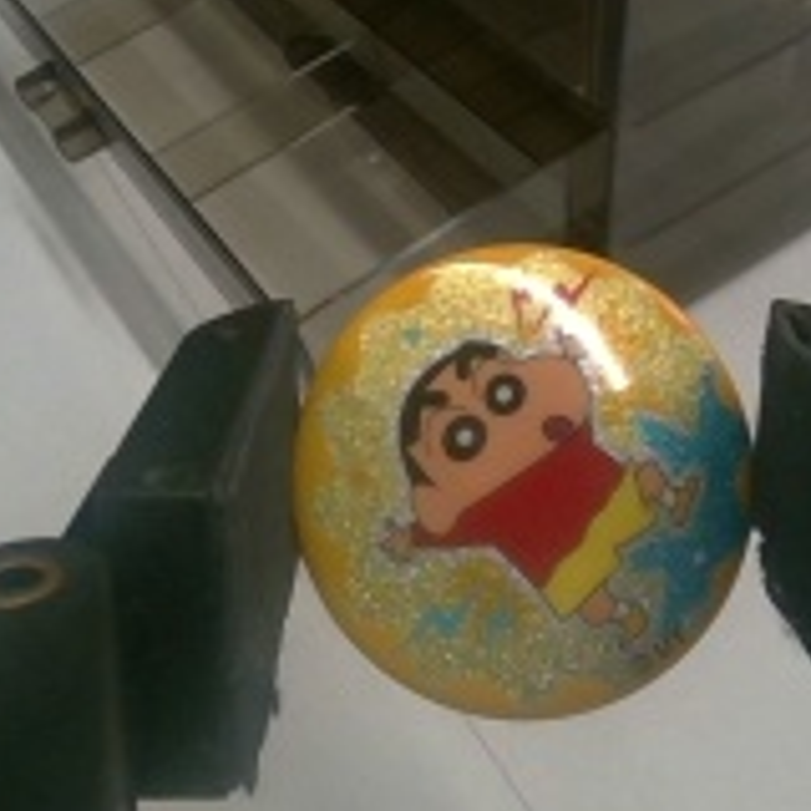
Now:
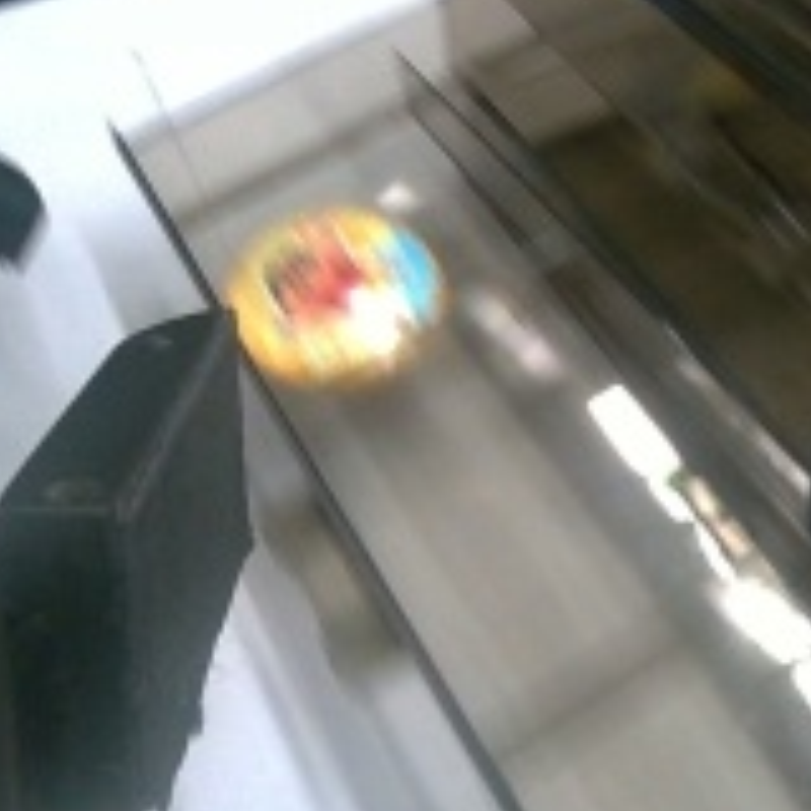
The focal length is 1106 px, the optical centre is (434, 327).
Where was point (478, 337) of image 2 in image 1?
[193, 43]
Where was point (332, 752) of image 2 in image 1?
[90, 285]
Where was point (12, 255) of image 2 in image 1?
out of view
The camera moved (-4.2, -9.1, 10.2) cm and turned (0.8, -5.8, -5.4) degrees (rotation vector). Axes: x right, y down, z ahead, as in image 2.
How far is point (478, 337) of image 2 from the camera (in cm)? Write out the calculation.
Match in image 1: (193, 43)
Lens distortion: small
With the camera's turn undone = (193, 43) rotated by (-0.8, 5.8, 5.4) degrees = (335, 48)
Disparity in y = 48 − 337 = -289 px
Pixels from centre = 48 − 327 = -279 px
Depth = (focal length × move down − pixels from centre × move ahead) ÷ disparity = (1106 × (-9.1) − (-279) × 10.2) ÷ (-289) = (-10064.6 − (-2845.8)) ÷ (-289) = -7218.8 ÷ (-289) = 25.0 cm
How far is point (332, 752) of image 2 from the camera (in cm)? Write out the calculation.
Match in image 1: (90, 285)
Lens distortion: small
With the camera's turn undone = (90, 285) rotated by (-0.8, 5.8, 5.4) degrees = (214, 275)
Disparity in y = 275 − 752 = -477 px
Pixels from centre = 275 − 327 = -52 px
Depth = (focal length × move down − pixels from centre × move ahead) ÷ disparity = (1106 × (-9.1) − (-52) × 10.2) ÷ (-477) = (-10064.6 − (-530.4)) ÷ (-477) = -9534.2 ÷ (-477) = 20.0 cm
